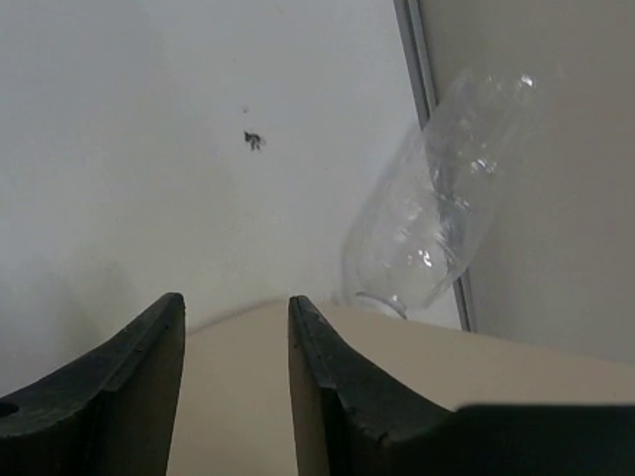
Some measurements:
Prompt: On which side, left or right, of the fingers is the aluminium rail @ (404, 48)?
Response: right

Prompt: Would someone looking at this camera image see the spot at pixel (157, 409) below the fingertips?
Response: yes

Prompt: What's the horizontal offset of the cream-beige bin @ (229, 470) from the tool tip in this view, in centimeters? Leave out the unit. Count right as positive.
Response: -0.2

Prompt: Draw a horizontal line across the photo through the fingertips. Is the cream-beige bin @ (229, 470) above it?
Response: no

